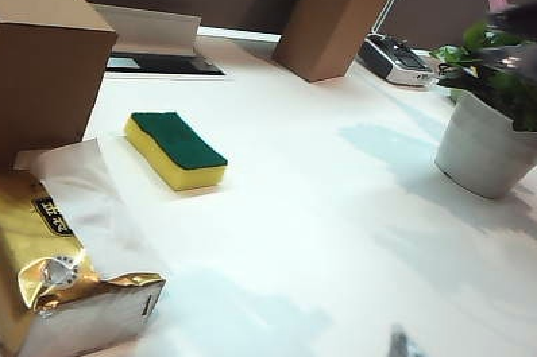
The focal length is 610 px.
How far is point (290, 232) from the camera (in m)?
0.647
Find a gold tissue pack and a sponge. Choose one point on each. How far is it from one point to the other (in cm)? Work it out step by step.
Gold tissue pack: at (47, 307), depth: about 36.5 cm
Sponge: at (185, 162), depth: about 63.1 cm
Gap in the image plane: about 9.4 cm
Depth gap = 63.1 - 36.5 = 26.6 cm
Distance = sqrt(gap in the image plane^2 + depth gap^2) = sqrt(9.4^2 + 26.6^2) = 28.2 cm
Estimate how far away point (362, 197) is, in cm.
79.1
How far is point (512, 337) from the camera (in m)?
0.639
